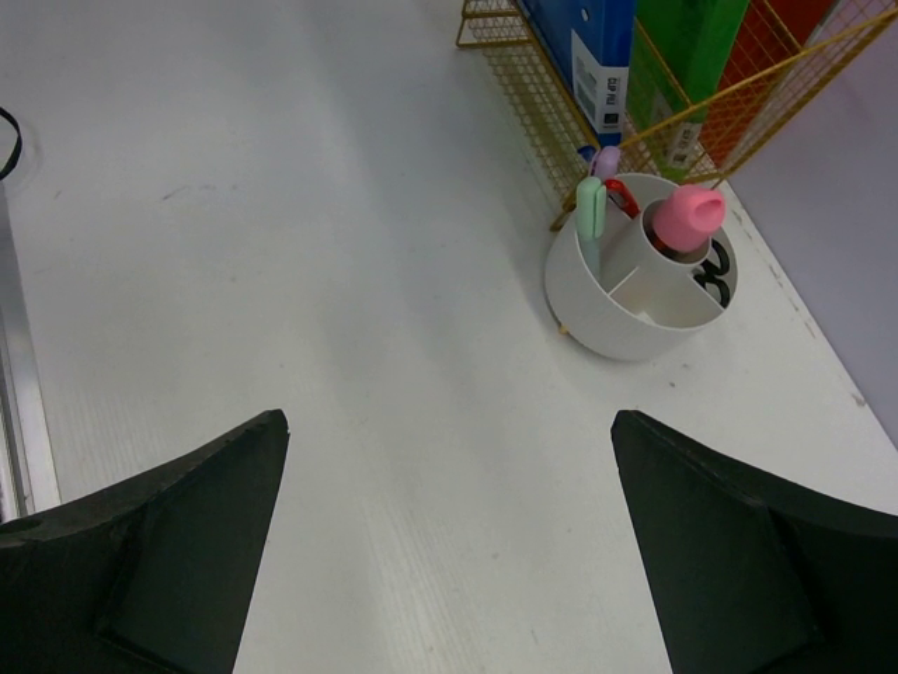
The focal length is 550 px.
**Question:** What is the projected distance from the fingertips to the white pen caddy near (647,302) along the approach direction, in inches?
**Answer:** 9.6

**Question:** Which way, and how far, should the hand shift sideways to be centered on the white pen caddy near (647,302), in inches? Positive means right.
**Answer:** 6.4

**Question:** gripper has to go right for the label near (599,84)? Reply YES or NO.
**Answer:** YES

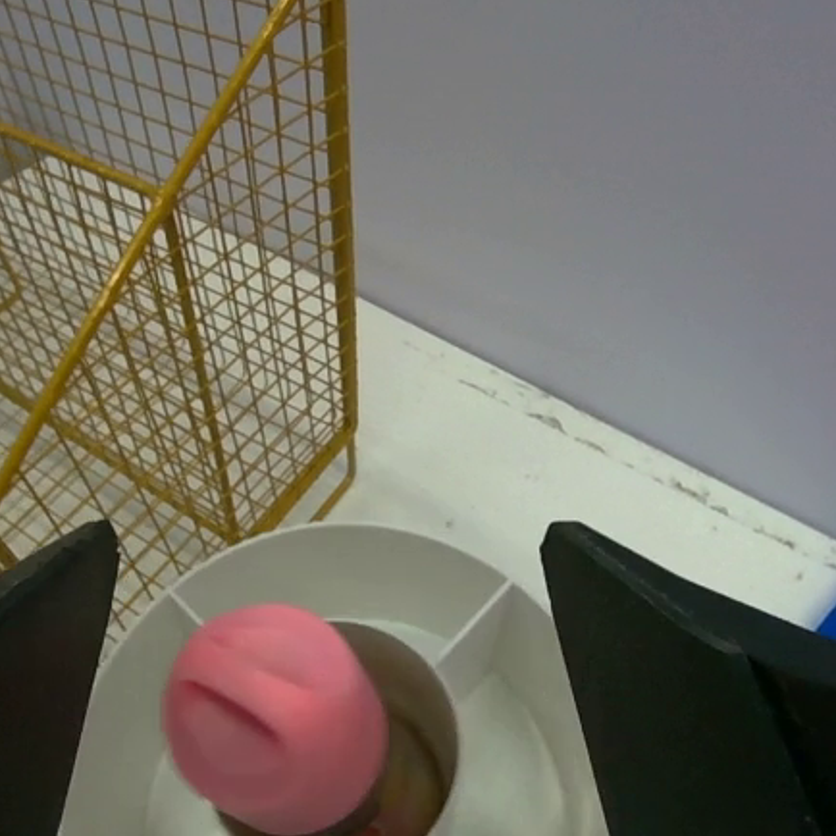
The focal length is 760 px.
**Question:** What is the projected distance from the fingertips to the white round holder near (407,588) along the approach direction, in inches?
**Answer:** 1.9

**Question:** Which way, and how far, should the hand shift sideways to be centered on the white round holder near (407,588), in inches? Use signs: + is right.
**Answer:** 1.0

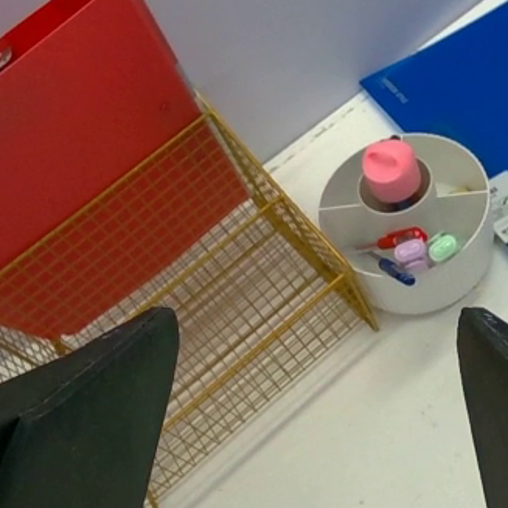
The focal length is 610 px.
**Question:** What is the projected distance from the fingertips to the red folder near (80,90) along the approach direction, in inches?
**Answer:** 9.3

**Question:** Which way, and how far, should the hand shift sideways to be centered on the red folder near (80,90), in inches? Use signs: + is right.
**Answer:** -6.1

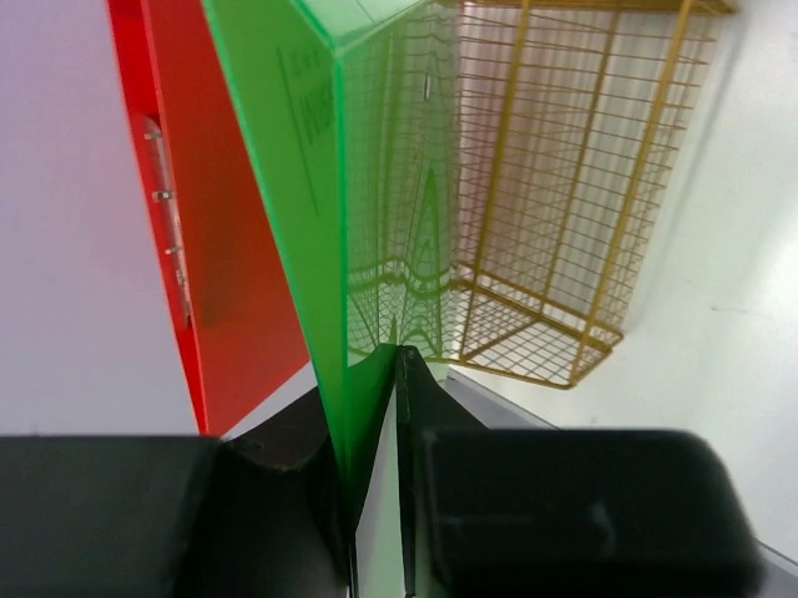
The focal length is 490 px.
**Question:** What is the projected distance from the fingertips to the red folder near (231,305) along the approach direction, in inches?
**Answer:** 2.9

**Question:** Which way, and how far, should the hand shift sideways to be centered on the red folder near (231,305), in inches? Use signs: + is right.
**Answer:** -3.2

